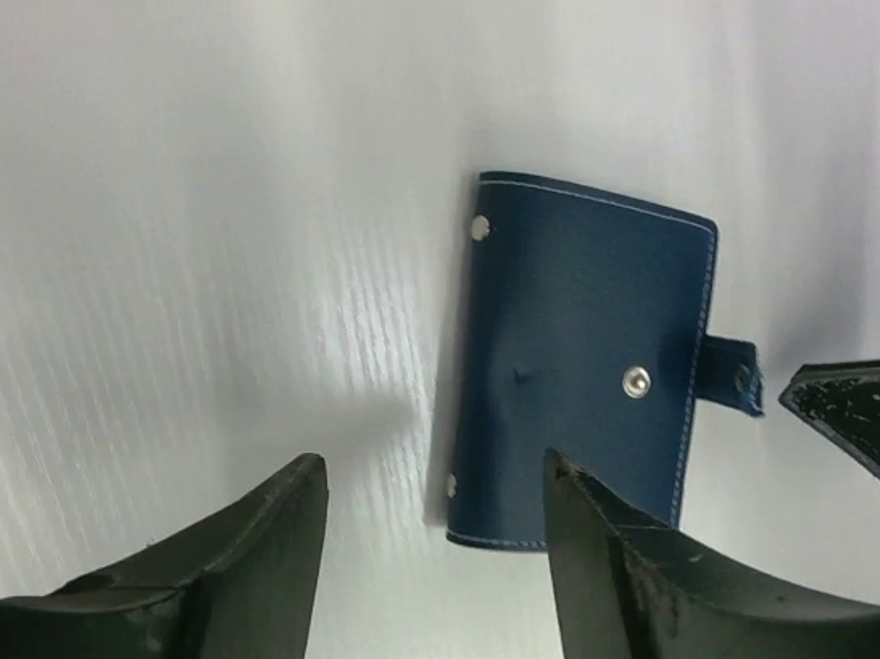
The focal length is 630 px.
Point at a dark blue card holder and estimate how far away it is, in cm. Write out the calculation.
Location: (590, 353)
Edges: (465, 357), (761, 384)
Span in the image = sqrt((761 - 465)**2 + (384 - 357)**2) = 297 px
Actual span ~ 8.9 cm
Distance = focal length * actual span / span in the image = 630 * 8.9 / 297 = 18.9 cm
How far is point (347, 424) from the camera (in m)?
0.171
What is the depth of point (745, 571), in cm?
8.0
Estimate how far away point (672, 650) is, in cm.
6.7
